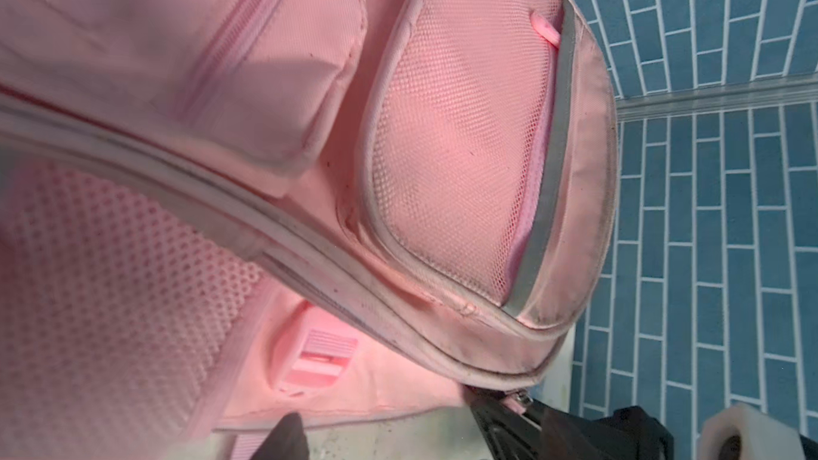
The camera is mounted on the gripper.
**Question:** How far do I need to slide sideways to line up with the pink buckle near <317, 359> (mm)?
**Answer:** Left by 41 mm.

**Question:** Teleop check — nudging the hand 87 mm forward, would it still be short of the pink buckle near <317, 359>?
**Answer:** No.

